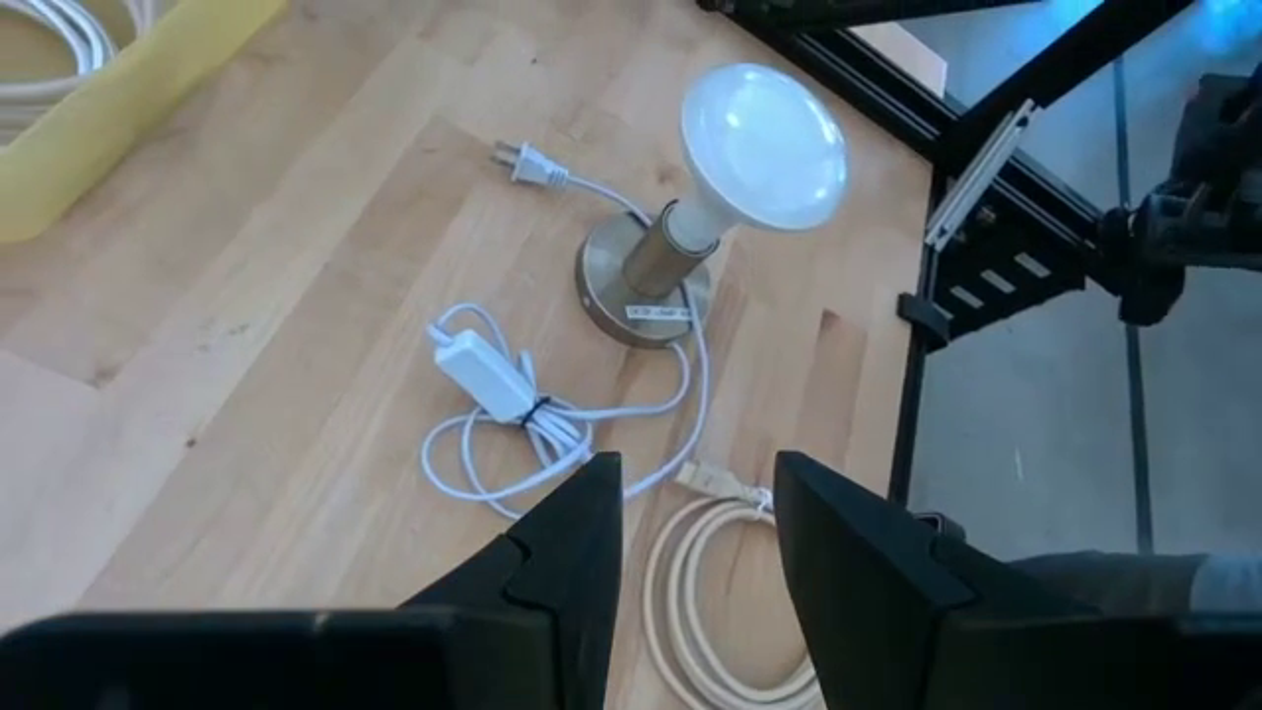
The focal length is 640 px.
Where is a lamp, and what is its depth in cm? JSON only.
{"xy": [764, 144], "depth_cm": 30.9}
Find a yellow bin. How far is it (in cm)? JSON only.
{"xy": [68, 150], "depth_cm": 29.7}
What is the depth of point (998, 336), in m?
1.984
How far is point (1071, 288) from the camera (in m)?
0.724
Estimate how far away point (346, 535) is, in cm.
32.3
